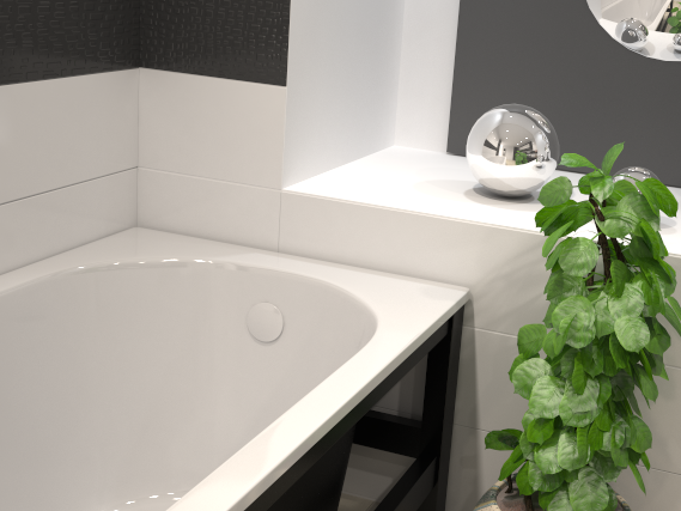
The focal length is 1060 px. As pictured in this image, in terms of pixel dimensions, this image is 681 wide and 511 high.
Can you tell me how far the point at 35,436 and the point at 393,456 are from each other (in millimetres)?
935

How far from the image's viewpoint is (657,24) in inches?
123

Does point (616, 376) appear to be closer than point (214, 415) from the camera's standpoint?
Yes

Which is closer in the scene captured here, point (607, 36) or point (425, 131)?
point (607, 36)

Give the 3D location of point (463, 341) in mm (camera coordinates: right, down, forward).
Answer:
(324, 226, 2773)

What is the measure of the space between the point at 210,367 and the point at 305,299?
1.12 ft

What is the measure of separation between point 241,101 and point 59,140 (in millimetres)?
478

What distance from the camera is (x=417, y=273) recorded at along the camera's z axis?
2.78 meters

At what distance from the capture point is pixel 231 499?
1.64 m

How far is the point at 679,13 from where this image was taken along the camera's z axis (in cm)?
309

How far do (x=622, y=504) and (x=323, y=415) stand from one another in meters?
0.95

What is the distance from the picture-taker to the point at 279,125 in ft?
9.32

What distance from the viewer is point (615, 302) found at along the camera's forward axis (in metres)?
2.25

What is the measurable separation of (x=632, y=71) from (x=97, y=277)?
171cm

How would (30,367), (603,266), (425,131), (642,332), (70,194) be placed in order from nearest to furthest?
(642,332), (603,266), (30,367), (70,194), (425,131)

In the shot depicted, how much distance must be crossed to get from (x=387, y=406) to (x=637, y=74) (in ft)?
4.24

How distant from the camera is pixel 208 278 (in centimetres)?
283

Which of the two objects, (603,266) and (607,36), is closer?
(603,266)

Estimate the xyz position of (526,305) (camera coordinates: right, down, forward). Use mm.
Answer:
(473, 128, 2679)

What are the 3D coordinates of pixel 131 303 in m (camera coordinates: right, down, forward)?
(-0.54, 0.12, 2.80)

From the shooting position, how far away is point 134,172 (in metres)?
3.04

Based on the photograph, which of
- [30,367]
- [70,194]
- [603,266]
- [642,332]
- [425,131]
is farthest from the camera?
[425,131]

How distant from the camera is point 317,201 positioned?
2850 millimetres
